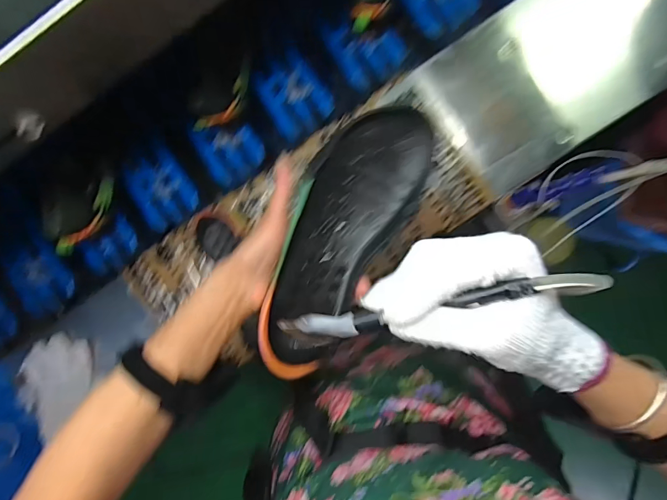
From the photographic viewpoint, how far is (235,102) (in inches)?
22.63

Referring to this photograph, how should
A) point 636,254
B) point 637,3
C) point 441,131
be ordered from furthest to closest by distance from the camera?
point 636,254 > point 637,3 > point 441,131

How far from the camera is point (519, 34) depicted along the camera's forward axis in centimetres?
110.2

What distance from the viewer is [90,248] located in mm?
660

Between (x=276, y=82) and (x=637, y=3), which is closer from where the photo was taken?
(x=276, y=82)

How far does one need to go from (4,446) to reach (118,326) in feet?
0.762

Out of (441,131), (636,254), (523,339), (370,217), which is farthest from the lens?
(636,254)

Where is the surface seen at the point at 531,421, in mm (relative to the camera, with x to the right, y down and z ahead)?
(201, 174, 382)

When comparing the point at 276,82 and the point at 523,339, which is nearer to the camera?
the point at 523,339

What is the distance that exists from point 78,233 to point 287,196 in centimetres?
43.1

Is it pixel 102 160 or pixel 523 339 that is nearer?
pixel 523 339

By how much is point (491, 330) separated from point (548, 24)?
1.157 meters

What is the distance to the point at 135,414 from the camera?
29.4cm

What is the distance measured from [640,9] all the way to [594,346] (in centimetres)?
99.5

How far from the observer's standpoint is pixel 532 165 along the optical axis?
56.8cm

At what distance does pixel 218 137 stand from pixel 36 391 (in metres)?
0.531

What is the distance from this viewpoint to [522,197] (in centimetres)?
54.0

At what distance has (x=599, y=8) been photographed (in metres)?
0.920

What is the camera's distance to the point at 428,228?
581mm

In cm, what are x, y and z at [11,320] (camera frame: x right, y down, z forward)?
(-60.4, 13.2, 70.6)

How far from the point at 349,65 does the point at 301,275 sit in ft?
1.426

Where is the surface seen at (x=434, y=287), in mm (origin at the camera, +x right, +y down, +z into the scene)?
(63, 23, 232)

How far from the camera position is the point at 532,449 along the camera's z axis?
0.373 m
